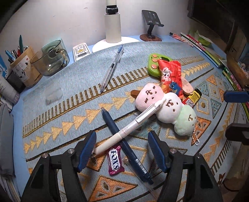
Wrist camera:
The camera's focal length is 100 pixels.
I need the actual distance from the green gadget near 153,65 to the three-ball plush near 168,107, not the on-screen one. Give it in centimeters.

10 centimeters.

What's the depth of the dark blue pen near 124,144 in this frame, in centimeters?

13 centimeters.

How far is it from the red snack packet near 171,76 over to the dark blue pen near 124,144, in centimeters?

14 centimeters.

How far is the three-ball plush near 168,107 from me, looking through this camera, in centimeters?

13 centimeters.

What is the depth value of the white pen near 132,126, in centimeters?

12 centimeters.

